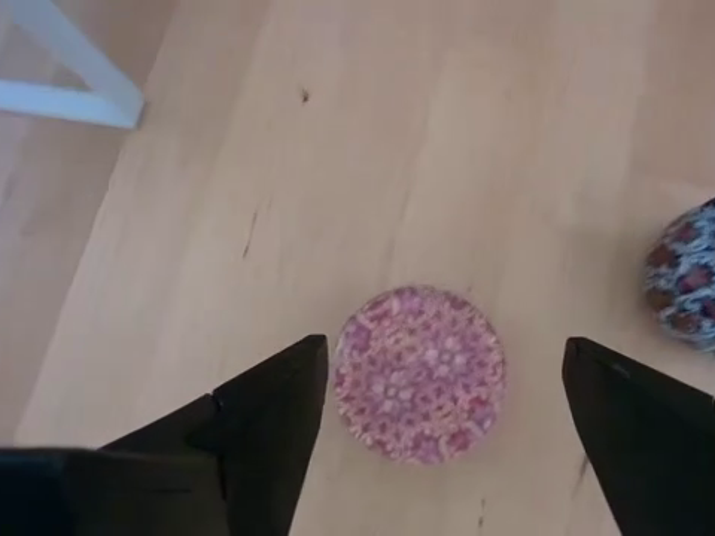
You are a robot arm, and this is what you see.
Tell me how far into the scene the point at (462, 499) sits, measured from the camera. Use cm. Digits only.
19.4
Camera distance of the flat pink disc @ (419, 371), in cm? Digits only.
17.0
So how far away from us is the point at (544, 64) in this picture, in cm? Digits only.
22.8
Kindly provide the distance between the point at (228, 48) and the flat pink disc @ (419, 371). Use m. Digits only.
0.189
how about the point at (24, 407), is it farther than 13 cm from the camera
yes
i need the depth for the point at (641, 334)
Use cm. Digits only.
19.8
